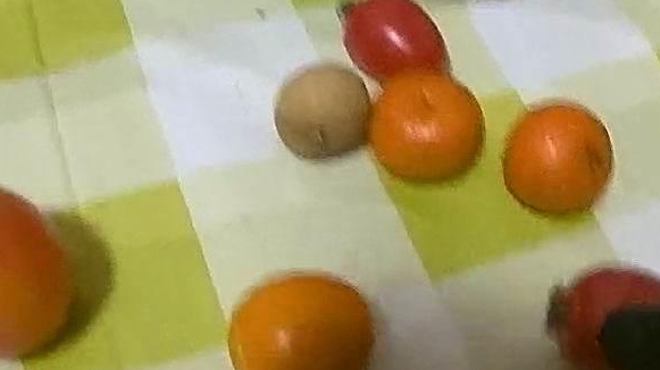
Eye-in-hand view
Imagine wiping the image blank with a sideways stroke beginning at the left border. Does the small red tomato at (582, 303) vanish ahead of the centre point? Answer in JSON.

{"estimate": "no"}

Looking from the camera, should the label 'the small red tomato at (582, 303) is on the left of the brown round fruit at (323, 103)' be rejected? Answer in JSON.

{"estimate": "yes"}

